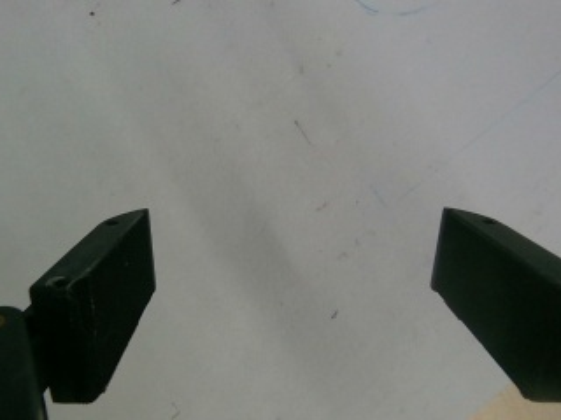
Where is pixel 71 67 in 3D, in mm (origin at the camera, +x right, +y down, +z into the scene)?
(-101, -69, 177)

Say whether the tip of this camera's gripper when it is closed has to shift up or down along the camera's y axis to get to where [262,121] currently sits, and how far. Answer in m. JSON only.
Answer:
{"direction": "up", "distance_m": 0.053}

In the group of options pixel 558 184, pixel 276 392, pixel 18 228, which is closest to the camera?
pixel 18 228

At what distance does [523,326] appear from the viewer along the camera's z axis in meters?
0.07

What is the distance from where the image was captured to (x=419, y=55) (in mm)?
205

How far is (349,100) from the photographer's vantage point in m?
0.20

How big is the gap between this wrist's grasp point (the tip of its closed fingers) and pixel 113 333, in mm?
55

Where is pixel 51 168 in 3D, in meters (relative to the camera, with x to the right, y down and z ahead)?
(-0.111, -0.020, 0.177)

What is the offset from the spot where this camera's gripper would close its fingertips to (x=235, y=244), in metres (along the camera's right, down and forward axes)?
(-0.025, 0.009, 0.079)

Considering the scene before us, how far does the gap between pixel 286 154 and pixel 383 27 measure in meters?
0.09

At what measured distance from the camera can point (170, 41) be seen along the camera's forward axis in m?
0.18

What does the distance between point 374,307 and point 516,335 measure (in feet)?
0.43

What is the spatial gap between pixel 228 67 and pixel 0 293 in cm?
15.7

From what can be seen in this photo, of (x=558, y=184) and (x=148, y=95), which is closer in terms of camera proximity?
(x=148, y=95)

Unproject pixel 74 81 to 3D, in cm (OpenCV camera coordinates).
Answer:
(-10.0, -6.2, 17.8)

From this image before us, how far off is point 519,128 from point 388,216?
0.291 ft

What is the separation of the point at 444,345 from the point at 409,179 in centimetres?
9.3

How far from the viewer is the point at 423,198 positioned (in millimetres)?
207

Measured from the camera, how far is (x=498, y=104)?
21.3 cm

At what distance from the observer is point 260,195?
0.19 meters

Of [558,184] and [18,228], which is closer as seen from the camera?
[18,228]

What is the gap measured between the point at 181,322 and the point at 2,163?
116mm

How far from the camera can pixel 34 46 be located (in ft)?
0.57

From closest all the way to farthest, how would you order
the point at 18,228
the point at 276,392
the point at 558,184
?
1. the point at 18,228
2. the point at 276,392
3. the point at 558,184

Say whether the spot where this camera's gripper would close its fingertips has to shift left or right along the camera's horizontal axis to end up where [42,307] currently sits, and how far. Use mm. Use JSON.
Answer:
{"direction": "left", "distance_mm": 43}

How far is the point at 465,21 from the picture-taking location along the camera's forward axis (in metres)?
0.21
